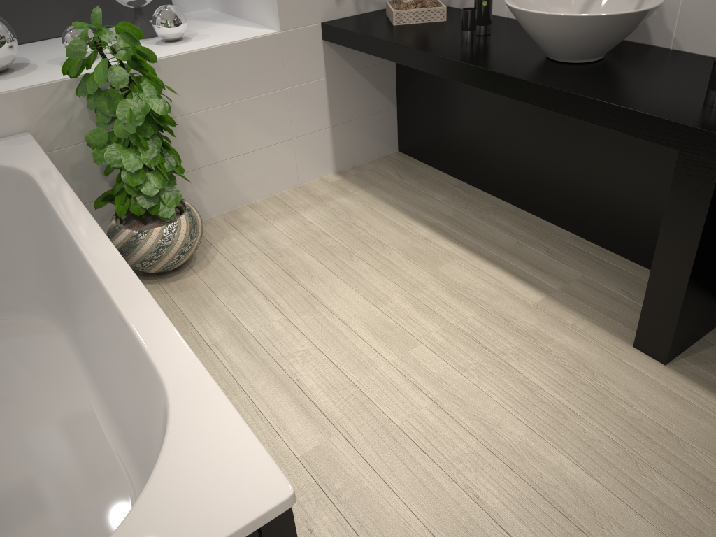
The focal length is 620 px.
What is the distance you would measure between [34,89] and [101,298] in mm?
1347

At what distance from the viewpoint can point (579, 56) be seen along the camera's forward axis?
2275 mm

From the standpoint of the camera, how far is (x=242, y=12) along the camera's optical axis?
3303mm

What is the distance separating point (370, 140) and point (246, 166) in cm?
81

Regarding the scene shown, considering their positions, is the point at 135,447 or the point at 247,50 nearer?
the point at 135,447

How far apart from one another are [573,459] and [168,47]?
243 cm

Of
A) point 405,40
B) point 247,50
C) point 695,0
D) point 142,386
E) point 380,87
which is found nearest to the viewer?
point 142,386

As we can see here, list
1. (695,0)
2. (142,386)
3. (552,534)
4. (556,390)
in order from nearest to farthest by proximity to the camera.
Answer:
1. (142,386)
2. (552,534)
3. (556,390)
4. (695,0)

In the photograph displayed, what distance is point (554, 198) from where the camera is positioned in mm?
2916

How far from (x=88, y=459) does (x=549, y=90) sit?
1914mm

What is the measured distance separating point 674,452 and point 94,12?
2.51 metres

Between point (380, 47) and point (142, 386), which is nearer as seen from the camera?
point (142, 386)

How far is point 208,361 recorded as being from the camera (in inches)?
90.7

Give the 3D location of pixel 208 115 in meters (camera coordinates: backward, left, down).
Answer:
(-3.01, 0.73, -0.64)

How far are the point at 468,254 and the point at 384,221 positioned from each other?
0.51m

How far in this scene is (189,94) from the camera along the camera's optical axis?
291cm

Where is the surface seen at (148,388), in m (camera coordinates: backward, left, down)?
(-1.41, 0.48, 0.32)

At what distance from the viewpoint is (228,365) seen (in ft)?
7.49

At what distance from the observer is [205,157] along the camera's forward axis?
10.1 ft

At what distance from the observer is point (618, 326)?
7.64 feet

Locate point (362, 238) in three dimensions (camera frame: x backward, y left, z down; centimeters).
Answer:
(-298, -2, -5)

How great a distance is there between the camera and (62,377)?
2.22m

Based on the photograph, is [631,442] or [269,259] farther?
[269,259]
